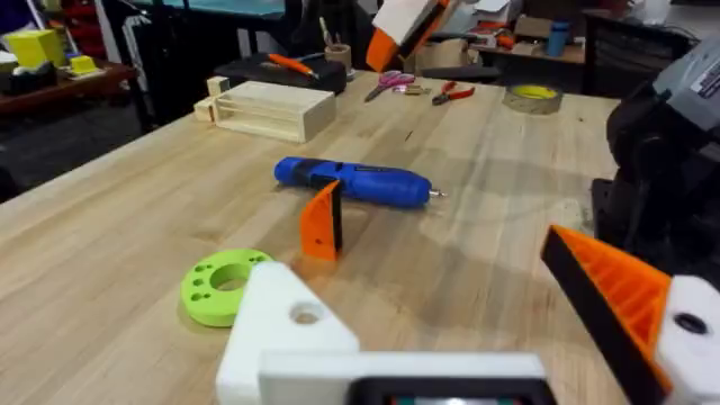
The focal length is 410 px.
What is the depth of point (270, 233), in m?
0.470
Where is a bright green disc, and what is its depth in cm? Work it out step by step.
Position in the image: (221, 271)
Edge pixels: (196, 321), (239, 249)
Size in pixels = sqrt((239 - 196)**2 + (321 - 249)**2) = 84 px
Real size ~ 8.2 cm
Depth = focal length * real size / size in pixels = 410 * 8.2 / 84 = 40.0 cm
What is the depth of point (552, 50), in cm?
202.8
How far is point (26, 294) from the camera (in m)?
0.392
